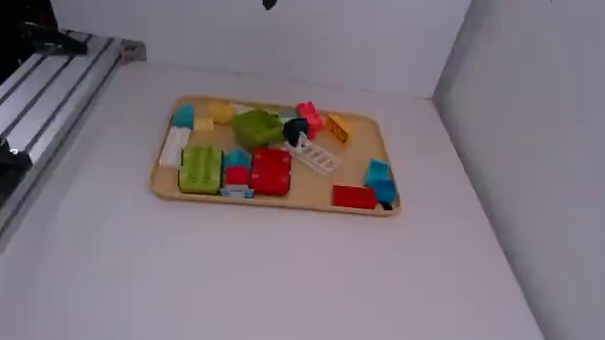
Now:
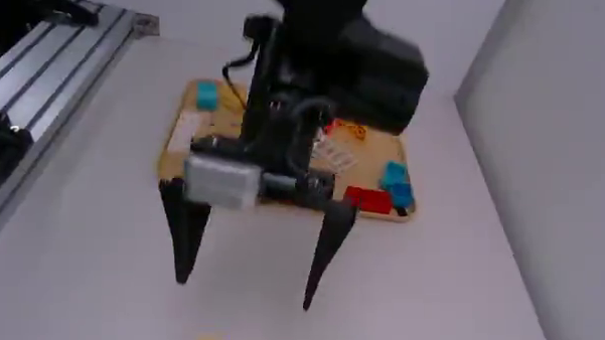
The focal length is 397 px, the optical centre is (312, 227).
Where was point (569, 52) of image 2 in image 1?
[530, 46]
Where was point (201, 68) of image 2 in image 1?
[187, 86]
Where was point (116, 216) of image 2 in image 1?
[114, 228]
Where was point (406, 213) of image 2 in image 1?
[391, 208]
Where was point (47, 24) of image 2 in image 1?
[39, 56]
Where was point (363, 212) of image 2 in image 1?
[349, 209]
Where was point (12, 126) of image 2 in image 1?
[11, 149]
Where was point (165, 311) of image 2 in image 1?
[165, 311]
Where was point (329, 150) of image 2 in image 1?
[314, 154]
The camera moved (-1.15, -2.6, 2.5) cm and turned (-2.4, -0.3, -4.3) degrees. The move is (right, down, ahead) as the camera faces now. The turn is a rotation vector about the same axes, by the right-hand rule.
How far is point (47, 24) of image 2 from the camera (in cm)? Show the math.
Same point in image 1: (39, 56)
Lens distortion: small
With the camera's turn undone = (39, 56) rotated by (2.4, 0.3, 4.3) degrees = (51, 16)
Parallax in y = 16 - 24 = -8 px, too small to triangulate
Estimated depth ≈ 63.8 cm
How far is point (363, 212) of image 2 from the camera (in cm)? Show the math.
Same point in image 1: (349, 209)
Lens distortion: small
With the camera's turn undone = (349, 209) rotated by (2.4, 0.3, 4.3) degrees = (353, 195)
Parallax in y = 195 - 212 = -17 px
Pixels from centre = 195 - 227 = -32 px
Depth = (focal length · move down - pixels from centre · move ahead) / parallax = (397 · (-2.6) - (-32) · 2.5) / (-17) = (-1032.2 - (-80)) / (-17) = -952.2 / (-17) = 56.0 cm
